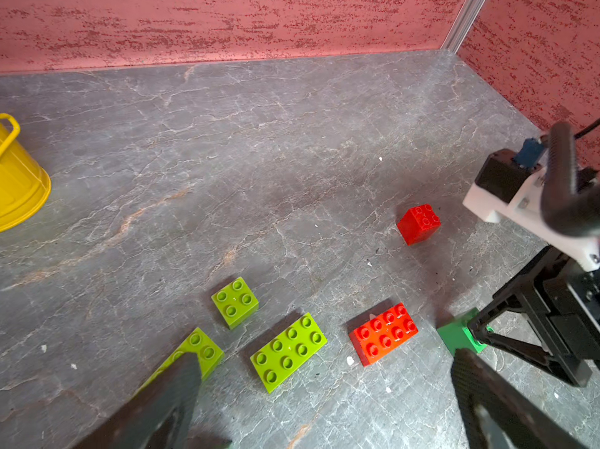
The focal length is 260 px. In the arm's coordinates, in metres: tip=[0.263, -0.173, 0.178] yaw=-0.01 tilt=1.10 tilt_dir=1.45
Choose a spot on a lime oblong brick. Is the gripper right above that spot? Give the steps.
Lime oblong brick: pixel (287, 350)
Going straight down, the gripper lands at: (285, 393)
Offset right in the picture ≈ -0.003 m
Offset up in the picture ≈ 0.029 m
Picture right, in the arm's axes = (cos(yaw), sin(yaw)) = (cos(-0.01), sin(-0.01)) = (1.000, -0.010)
Picture up, in the arm's axes = (-sin(yaw), cos(yaw)) = (0.010, 1.000)
Move = offset right × picture right + offset up × picture up = -0.003 × (1.000, -0.010) + 0.029 × (0.010, 1.000) = (-0.003, 0.029) m
Target = tip + move = (0.263, -0.173) + (-0.003, 0.029) = (0.260, -0.144) m
Length of the move = √((-0.003)² + 0.029²) = 0.029 m
Lined up (within 0.02 m)? 0.029 ≥ 0.02, so no
